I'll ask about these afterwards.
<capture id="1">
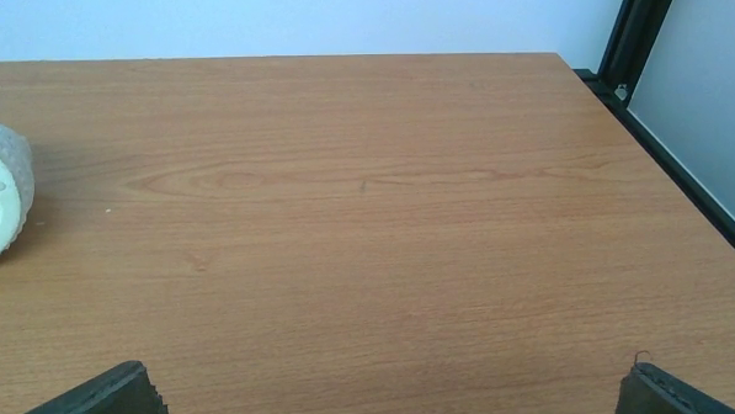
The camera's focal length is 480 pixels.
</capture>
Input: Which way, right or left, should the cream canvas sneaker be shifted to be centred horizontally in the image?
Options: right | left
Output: right
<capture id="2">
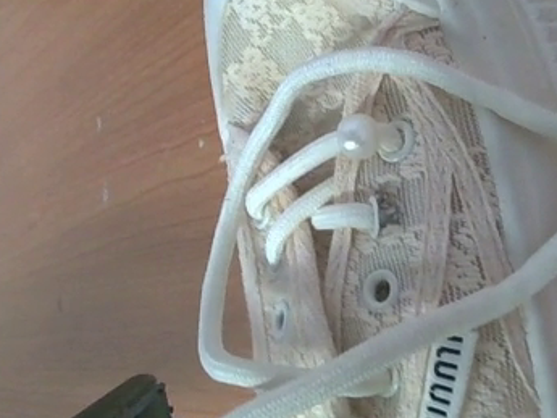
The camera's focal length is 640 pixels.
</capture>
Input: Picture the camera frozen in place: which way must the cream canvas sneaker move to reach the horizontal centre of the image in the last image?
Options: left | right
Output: left
